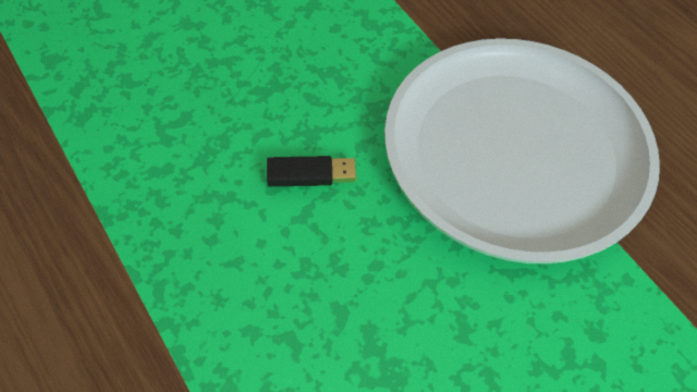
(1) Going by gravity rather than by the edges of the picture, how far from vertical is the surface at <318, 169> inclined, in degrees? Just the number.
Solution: 90
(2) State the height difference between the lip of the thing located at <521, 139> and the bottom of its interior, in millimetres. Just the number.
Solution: 11
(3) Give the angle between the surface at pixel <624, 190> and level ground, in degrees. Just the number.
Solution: 22
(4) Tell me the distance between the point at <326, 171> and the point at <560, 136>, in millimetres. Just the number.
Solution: 128
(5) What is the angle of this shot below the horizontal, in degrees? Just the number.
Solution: 58
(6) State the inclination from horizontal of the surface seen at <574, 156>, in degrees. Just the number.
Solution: 0
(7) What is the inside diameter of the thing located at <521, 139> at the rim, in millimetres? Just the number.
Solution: 131
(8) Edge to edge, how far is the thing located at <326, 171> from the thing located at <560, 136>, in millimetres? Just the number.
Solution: 17
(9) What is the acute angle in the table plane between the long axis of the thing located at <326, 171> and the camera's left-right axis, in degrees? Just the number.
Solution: 3
